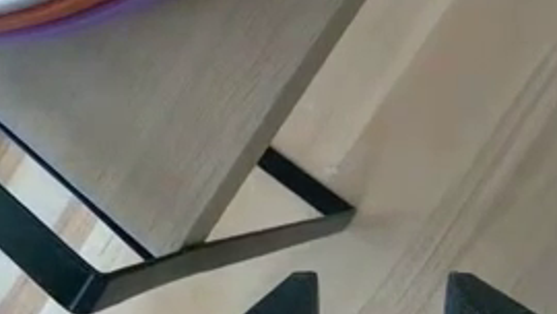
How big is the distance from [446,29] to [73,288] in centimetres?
21.9

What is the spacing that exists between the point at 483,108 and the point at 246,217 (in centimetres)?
11.9

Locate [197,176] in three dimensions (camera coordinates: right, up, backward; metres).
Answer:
(-0.019, -0.005, -0.162)

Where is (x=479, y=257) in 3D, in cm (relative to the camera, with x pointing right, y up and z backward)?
(8.6, -4.3, -27.7)

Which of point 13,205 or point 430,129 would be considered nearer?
point 13,205

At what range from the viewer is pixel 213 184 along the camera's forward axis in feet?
0.528

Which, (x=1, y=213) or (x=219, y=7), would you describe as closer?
(x=1, y=213)

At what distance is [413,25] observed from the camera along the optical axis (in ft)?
0.967

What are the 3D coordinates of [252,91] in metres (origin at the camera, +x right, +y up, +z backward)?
(-0.006, 0.015, -0.159)

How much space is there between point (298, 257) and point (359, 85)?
83 millimetres

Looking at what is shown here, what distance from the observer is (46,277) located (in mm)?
118

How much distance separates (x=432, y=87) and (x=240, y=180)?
15.3 cm

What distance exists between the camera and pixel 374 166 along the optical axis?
296 millimetres

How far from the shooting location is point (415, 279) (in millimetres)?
286

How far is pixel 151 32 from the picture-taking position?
0.169 meters

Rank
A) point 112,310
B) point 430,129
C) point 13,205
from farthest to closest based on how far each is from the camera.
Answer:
point 112,310, point 430,129, point 13,205

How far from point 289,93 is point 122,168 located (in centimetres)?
4.7

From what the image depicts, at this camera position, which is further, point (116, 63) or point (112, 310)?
point (112, 310)

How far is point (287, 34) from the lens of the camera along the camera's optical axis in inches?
6.16

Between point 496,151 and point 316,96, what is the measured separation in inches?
3.33

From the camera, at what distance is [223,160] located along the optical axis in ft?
0.527

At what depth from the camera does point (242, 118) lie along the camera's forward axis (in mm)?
159

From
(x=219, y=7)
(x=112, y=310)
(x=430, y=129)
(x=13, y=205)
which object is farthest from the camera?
(x=112, y=310)
